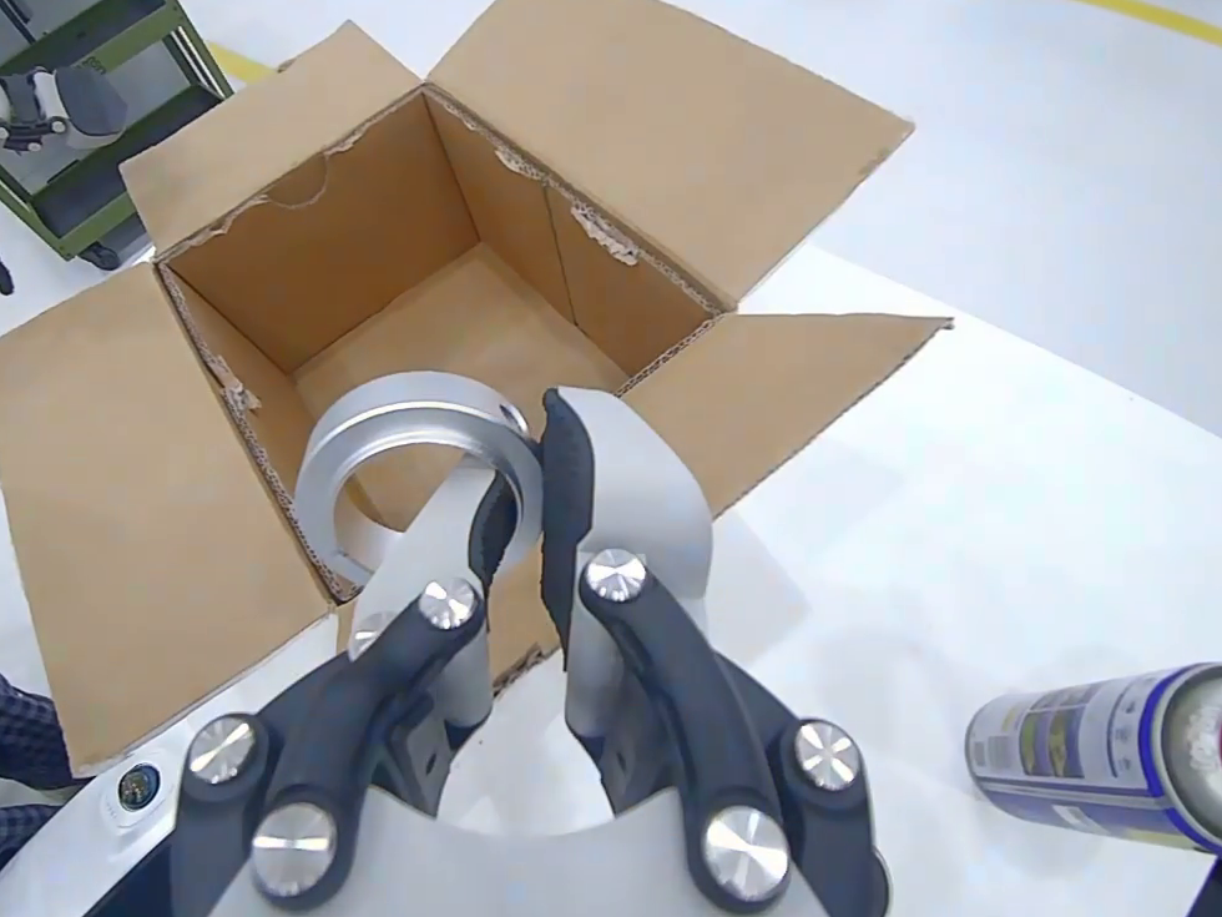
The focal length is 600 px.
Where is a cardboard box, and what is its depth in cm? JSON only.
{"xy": [569, 210], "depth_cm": 35.2}
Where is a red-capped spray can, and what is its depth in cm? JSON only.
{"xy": [1034, 750], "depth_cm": 26.0}
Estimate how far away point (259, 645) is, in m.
0.27
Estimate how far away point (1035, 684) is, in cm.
32.1
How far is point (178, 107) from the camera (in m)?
1.65
